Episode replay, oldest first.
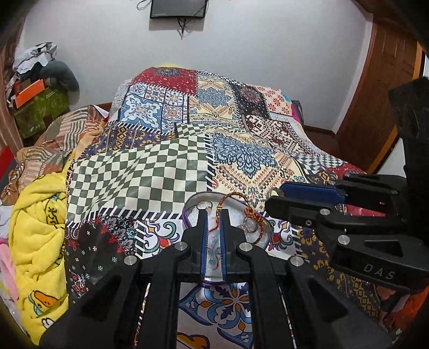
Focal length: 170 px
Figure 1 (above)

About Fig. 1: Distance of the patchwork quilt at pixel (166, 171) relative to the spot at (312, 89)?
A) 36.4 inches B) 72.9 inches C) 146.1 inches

B)

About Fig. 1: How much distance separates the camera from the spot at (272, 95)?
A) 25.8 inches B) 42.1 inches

A)

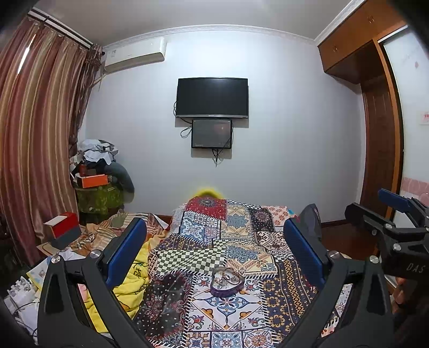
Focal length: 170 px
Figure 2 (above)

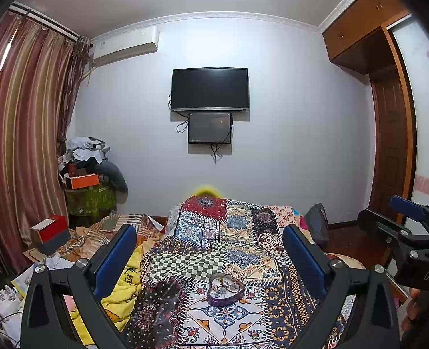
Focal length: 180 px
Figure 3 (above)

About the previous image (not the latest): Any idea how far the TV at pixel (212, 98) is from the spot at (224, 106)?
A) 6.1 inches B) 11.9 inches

A)

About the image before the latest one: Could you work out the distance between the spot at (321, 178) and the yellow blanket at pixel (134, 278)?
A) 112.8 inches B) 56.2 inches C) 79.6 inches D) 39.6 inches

C)

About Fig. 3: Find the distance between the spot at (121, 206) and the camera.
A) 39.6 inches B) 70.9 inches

B)

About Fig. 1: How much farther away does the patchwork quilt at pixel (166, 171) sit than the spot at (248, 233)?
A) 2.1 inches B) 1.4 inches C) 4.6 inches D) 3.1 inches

B)

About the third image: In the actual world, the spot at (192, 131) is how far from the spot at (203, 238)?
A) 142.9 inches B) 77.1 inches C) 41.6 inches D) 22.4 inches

C)

